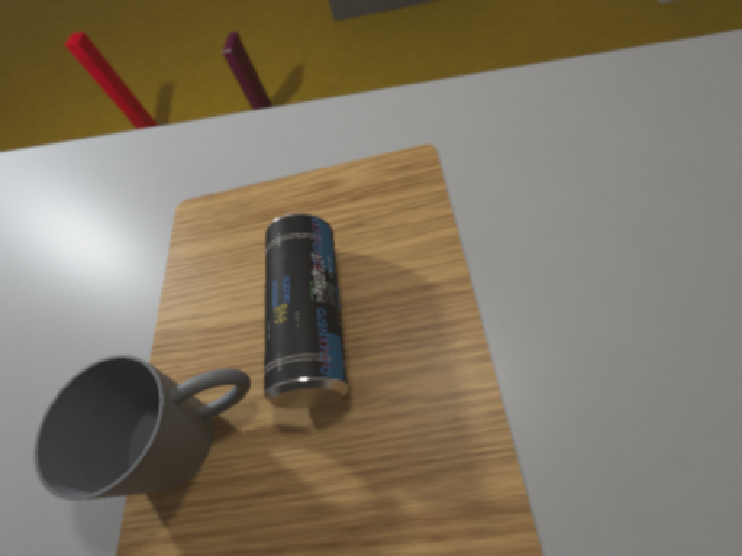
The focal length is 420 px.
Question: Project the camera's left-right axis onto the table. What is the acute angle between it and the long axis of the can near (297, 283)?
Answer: 83°

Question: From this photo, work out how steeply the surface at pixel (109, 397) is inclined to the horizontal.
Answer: 83°

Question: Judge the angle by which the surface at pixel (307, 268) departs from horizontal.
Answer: 28°

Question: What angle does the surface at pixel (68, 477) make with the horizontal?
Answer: 84°

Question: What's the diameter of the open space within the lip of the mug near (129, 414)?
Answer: 8 cm

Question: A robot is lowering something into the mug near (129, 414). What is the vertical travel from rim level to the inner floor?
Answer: 7 cm

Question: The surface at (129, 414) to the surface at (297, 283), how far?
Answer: 16 cm

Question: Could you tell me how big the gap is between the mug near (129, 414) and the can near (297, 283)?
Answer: 1 cm

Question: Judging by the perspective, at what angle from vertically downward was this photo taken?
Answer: 32°

